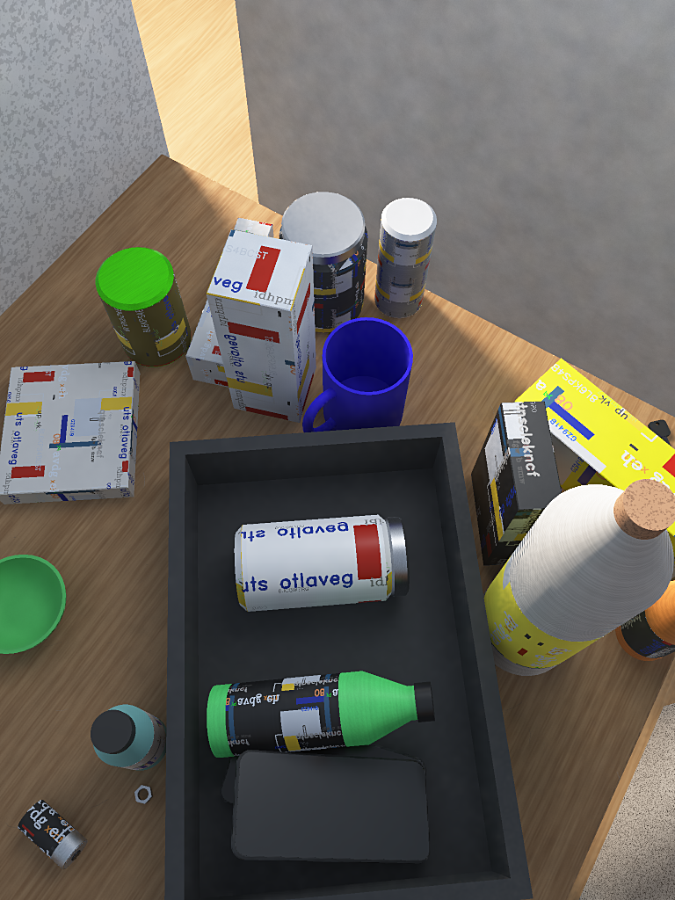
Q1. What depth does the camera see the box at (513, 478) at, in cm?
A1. 60.1 centimeters

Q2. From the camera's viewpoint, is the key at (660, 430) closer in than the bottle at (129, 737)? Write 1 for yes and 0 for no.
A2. 0

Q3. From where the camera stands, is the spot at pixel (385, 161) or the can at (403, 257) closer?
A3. the can at (403, 257)

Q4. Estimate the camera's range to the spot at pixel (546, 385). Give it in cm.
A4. 72.8 centimeters

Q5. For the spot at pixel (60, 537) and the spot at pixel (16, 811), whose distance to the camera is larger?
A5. the spot at pixel (60, 537)

